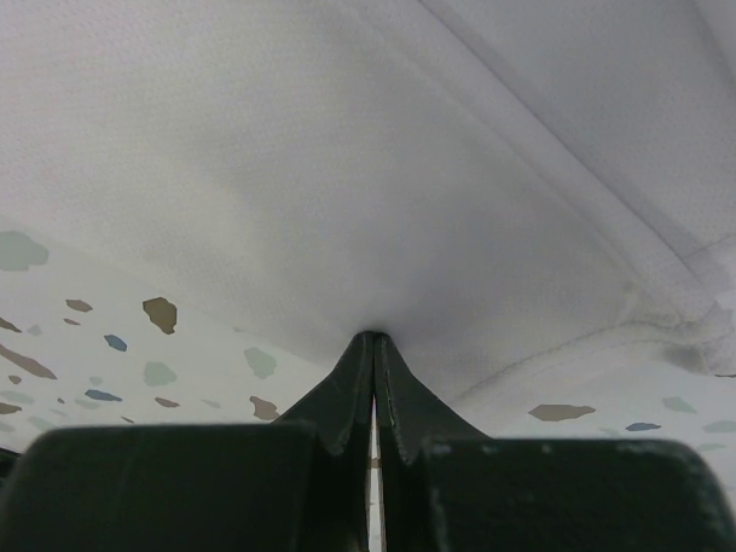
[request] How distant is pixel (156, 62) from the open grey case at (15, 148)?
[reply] not in view
